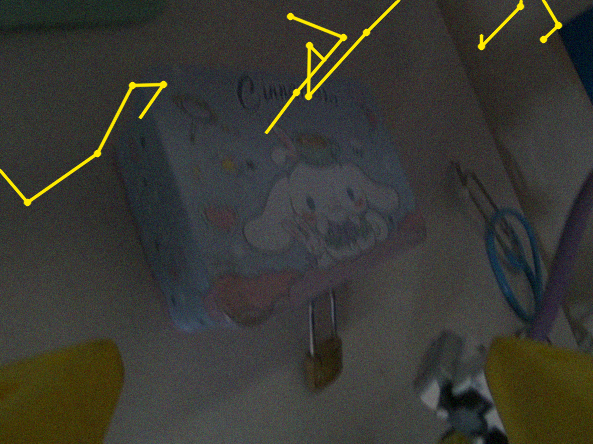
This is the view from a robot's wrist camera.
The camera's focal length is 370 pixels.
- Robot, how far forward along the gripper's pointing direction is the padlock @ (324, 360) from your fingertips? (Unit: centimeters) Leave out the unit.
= 10.7
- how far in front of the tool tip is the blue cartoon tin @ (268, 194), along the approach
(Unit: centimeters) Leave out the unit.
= 10.3
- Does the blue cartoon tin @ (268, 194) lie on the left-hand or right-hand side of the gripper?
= left
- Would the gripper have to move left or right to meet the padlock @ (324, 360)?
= right
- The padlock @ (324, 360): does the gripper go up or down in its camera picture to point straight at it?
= down
